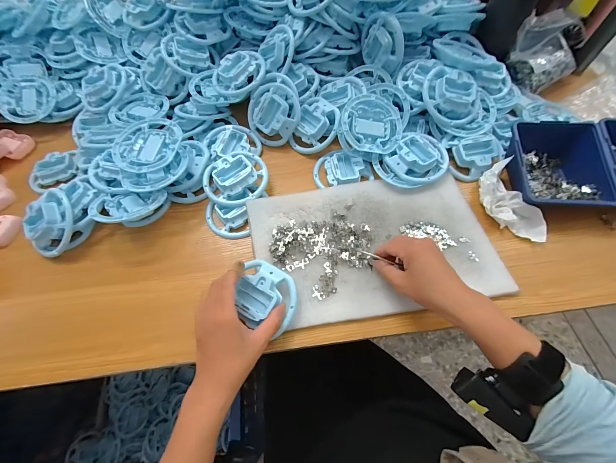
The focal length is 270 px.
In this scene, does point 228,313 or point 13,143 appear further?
point 13,143

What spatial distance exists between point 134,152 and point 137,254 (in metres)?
0.158

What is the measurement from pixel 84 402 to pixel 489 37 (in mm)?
1487

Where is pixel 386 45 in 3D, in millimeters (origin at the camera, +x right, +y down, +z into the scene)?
(136, -322, 471)

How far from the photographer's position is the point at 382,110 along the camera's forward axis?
18.08 inches

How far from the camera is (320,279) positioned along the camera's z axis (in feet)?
1.226

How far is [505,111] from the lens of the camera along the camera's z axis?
0.491 m

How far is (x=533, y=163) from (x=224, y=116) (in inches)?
21.30

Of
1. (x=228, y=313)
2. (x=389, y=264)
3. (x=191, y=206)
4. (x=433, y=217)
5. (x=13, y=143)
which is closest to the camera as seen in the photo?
(x=228, y=313)

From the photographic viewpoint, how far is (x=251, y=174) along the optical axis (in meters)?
0.432

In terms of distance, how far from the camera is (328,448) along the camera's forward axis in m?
0.402

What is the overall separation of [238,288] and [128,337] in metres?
0.171

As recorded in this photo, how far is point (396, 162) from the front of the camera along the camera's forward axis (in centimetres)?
43.8

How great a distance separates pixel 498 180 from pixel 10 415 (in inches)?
48.89

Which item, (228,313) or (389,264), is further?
(389,264)

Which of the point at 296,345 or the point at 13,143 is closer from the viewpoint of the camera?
the point at 296,345

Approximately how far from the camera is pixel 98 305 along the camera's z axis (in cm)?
38.5

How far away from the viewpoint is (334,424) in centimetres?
42.3

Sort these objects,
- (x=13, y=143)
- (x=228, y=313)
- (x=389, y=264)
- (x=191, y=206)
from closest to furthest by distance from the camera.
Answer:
(x=228, y=313), (x=389, y=264), (x=191, y=206), (x=13, y=143)

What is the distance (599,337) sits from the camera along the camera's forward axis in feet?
3.068

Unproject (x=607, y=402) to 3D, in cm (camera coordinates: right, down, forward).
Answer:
(25.2, 14.4, 22.9)

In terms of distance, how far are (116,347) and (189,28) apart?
0.560m

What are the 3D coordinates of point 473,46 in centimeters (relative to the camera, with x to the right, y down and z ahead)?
(30.8, -34.3, 50.5)
